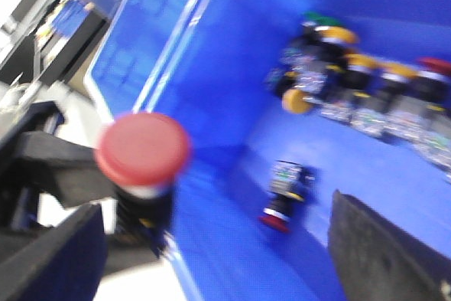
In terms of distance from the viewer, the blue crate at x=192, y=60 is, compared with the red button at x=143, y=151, farther.
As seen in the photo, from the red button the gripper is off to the right.
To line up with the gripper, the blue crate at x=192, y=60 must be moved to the right in this image.
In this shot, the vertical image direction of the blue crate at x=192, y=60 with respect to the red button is up.
